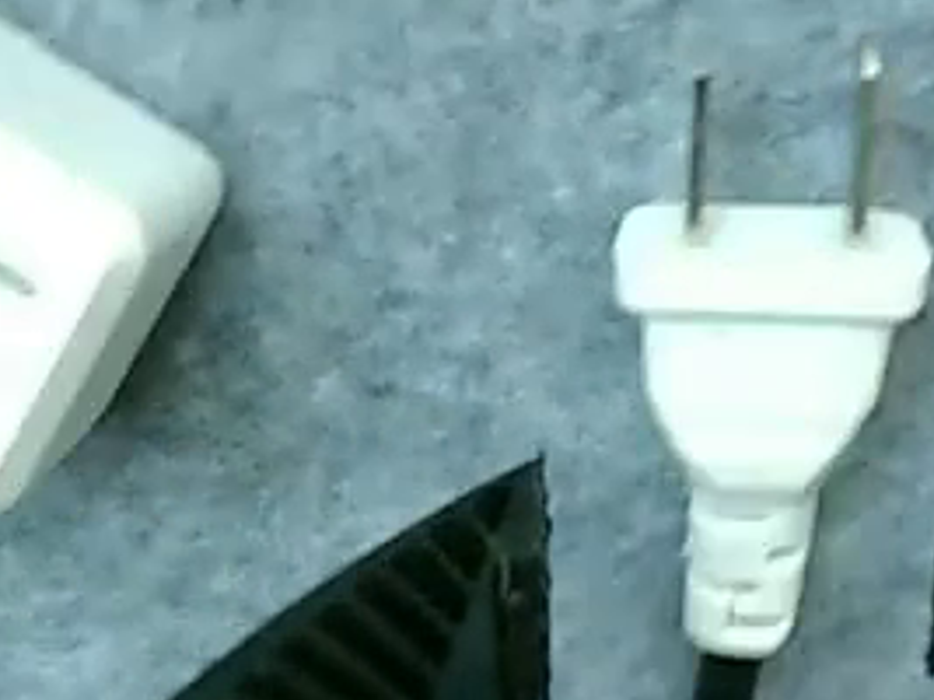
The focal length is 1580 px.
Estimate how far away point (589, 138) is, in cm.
13.0
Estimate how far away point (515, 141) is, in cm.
13.1
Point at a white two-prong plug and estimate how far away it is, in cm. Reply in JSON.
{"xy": [771, 306], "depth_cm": 12.5}
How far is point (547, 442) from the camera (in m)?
0.141
